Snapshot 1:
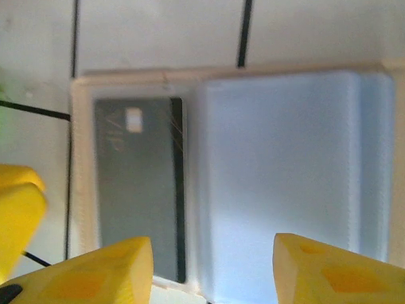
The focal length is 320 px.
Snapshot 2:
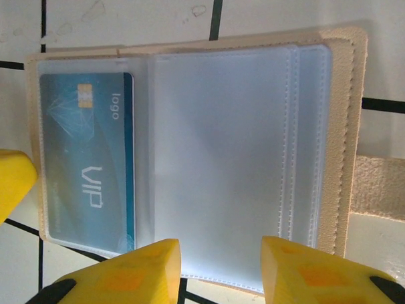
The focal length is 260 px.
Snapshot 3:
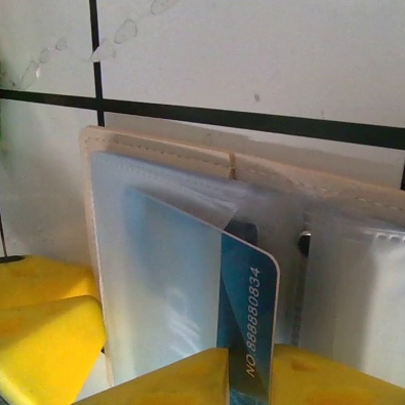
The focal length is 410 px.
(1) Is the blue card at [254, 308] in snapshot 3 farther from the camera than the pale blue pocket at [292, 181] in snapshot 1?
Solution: nope
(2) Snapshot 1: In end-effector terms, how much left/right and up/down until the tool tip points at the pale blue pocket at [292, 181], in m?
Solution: 0.031 metres to the right, then 0.005 metres up
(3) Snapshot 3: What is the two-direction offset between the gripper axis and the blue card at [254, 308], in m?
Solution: 0.001 metres to the right, then 0.020 metres up
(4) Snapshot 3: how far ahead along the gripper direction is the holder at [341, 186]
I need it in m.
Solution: 0.009 metres
